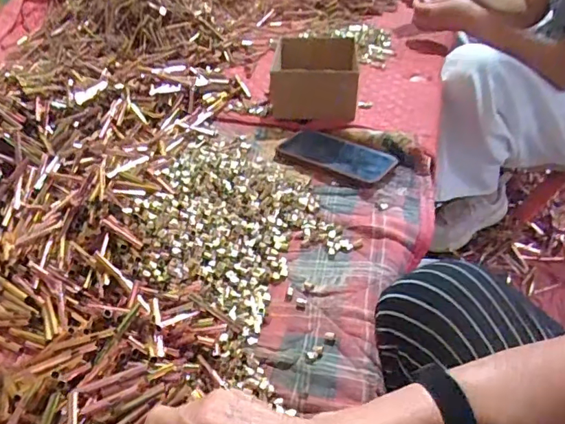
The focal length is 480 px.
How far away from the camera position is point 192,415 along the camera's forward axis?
0.307 m

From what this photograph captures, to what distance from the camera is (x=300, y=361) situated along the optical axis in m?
0.423

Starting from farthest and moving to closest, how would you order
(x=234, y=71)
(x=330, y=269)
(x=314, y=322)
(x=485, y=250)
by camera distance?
1. (x=485, y=250)
2. (x=234, y=71)
3. (x=330, y=269)
4. (x=314, y=322)

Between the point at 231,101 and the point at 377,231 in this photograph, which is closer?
the point at 377,231

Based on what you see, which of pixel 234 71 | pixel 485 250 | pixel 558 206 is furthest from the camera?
pixel 558 206

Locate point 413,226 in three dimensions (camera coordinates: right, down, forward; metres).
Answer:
(0.149, 0.016, 0.551)

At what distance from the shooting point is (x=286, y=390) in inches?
15.92

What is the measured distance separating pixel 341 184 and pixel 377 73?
14.06 inches

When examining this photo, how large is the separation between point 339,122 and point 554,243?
77.9 centimetres

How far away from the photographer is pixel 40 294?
0.490m

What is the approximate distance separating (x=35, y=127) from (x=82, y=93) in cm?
8.9

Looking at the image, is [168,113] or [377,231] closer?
[377,231]

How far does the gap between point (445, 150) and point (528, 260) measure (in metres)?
0.432

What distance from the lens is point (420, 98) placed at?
80.9 centimetres

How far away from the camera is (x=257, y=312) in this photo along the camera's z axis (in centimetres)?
46.8

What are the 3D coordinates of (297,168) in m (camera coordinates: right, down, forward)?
(0.020, -0.057, 0.640)

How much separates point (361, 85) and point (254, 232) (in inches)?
15.64

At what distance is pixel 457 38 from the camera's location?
1038mm

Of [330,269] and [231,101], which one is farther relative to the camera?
[231,101]

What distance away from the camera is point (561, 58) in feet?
2.908

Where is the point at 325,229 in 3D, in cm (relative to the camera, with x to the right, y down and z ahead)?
(4.9, 2.0, 54.7)

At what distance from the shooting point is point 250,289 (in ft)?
1.601

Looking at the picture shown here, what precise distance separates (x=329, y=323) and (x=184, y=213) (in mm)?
190
